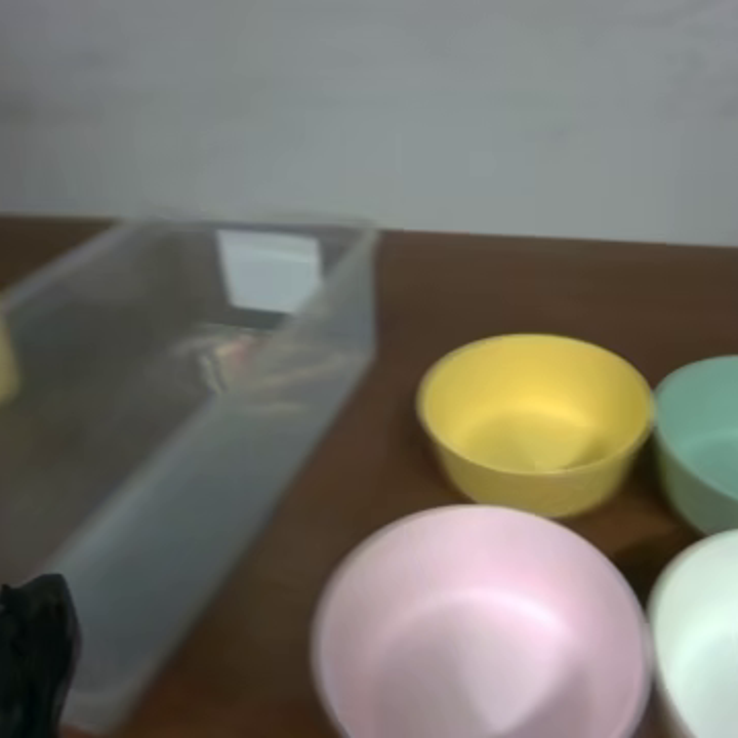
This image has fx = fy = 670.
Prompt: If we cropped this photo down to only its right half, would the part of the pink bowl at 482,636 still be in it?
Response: yes

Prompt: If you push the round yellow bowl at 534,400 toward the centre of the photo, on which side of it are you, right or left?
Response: right

